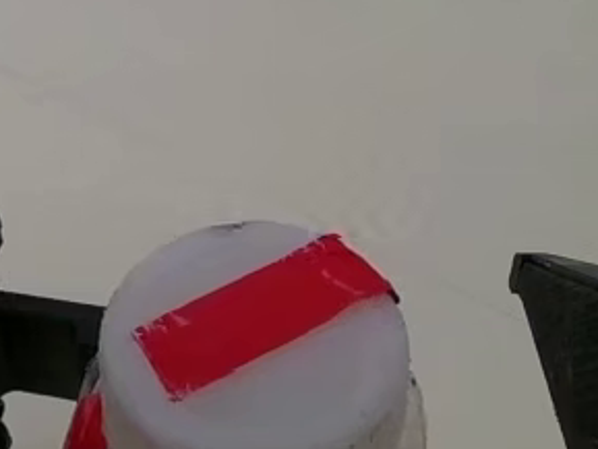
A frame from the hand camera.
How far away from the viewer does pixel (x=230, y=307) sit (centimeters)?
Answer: 10.3
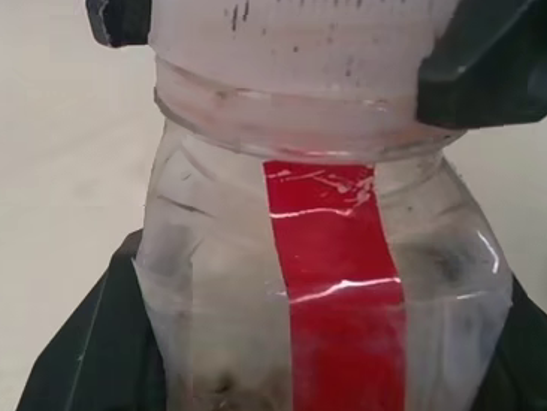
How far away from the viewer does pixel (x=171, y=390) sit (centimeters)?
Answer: 6.6
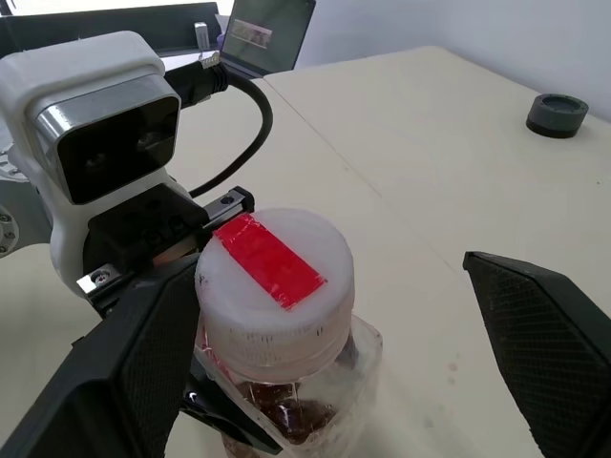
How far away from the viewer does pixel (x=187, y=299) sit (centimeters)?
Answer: 8.3
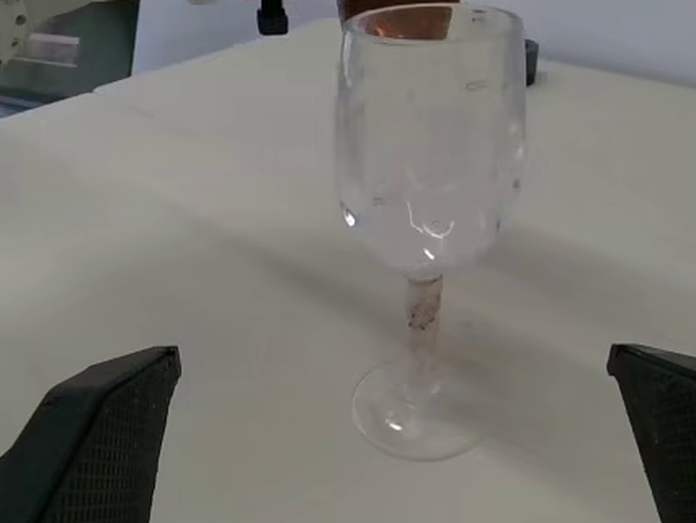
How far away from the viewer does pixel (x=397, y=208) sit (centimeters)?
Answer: 21.6
